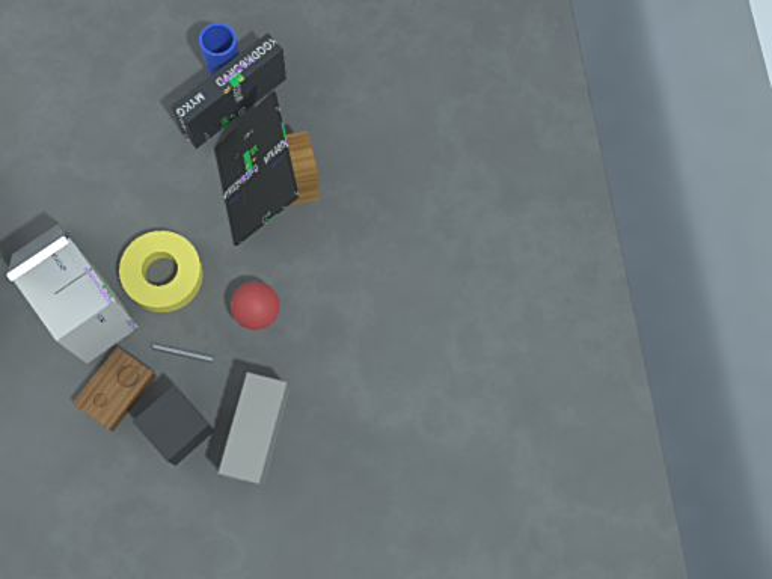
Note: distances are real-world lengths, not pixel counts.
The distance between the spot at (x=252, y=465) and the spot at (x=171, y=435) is 0.072 metres.
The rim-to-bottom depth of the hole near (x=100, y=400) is 0.003 metres.
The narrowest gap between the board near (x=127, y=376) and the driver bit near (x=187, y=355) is 0.016 metres.
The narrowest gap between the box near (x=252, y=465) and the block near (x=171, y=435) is 0.019 metres.
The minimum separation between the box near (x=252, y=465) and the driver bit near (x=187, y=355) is 0.038 metres.
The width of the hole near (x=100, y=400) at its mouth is 0.012 metres.
